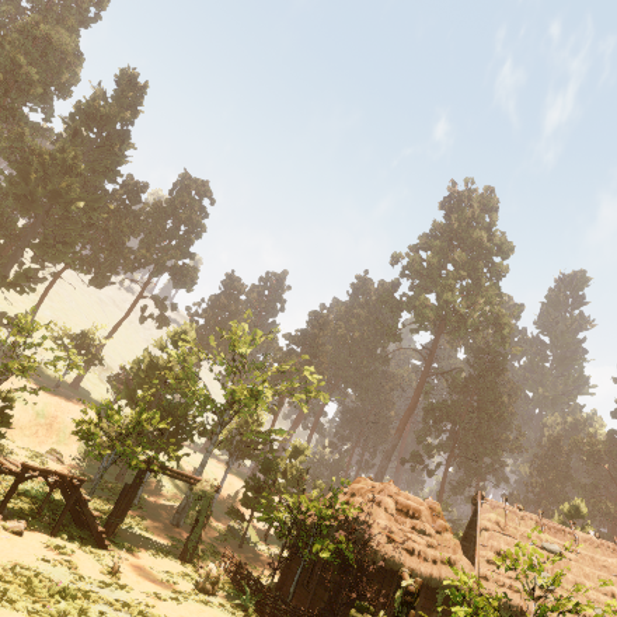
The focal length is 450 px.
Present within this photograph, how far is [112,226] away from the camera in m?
51.4

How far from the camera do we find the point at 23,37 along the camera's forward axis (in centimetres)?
4532

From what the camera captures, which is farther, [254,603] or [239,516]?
[239,516]

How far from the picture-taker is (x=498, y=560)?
920cm

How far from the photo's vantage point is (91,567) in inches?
578

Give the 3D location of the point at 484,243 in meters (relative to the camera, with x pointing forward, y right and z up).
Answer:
(60.53, 24.15, 8.62)

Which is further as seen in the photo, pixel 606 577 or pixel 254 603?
pixel 606 577

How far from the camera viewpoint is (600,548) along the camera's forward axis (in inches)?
848

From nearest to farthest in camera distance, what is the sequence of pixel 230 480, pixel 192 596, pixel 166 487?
pixel 192 596, pixel 166 487, pixel 230 480

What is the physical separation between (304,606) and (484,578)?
27.4 ft

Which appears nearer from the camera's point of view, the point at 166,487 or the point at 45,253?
the point at 166,487

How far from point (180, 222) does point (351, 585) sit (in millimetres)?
52083

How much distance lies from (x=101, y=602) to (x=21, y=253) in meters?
42.4

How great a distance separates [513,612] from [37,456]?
2951cm

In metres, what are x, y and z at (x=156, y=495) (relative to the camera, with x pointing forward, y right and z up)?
(35.63, -12.06, -15.14)

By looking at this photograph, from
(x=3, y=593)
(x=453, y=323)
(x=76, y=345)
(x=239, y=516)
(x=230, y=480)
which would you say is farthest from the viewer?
(x=453, y=323)

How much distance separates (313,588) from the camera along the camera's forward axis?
18236 mm

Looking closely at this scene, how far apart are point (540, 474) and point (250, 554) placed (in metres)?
45.7

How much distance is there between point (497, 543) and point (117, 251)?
158ft

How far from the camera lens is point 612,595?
19102 millimetres

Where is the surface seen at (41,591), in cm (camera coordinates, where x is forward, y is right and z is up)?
(1119, -669, -716)

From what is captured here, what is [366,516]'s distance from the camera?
16.8m

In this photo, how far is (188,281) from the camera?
56.7m
